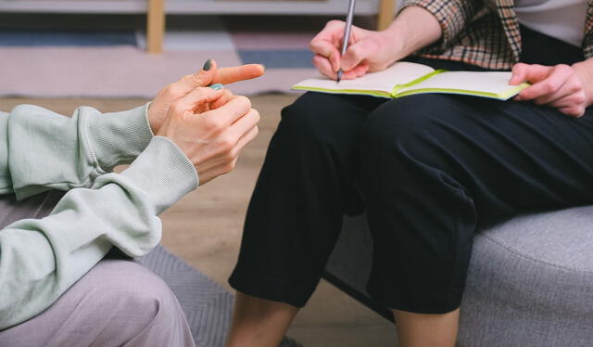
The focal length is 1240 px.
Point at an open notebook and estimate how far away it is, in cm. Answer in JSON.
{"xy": [419, 83], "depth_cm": 145.7}
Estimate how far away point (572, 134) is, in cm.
141.0
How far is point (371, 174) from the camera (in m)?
1.386
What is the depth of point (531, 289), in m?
1.334
